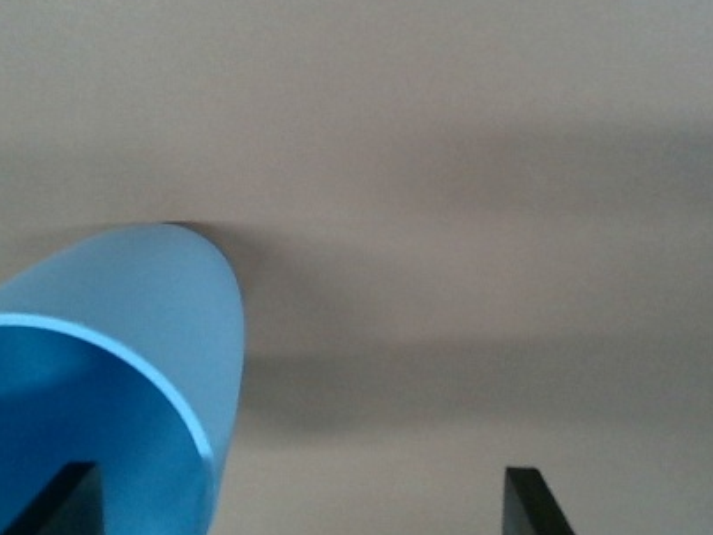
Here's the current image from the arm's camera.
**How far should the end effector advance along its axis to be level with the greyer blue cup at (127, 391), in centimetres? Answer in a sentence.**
Along where the gripper points, the separation between its tips and the greyer blue cup at (127, 391) is 6 centimetres.

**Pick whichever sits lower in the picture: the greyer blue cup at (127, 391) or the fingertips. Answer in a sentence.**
In the picture, the fingertips appear lower than the greyer blue cup at (127, 391).

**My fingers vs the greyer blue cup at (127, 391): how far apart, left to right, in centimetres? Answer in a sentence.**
With respect to the gripper tips, the lateral displacement of the greyer blue cup at (127, 391) is 6 centimetres left.

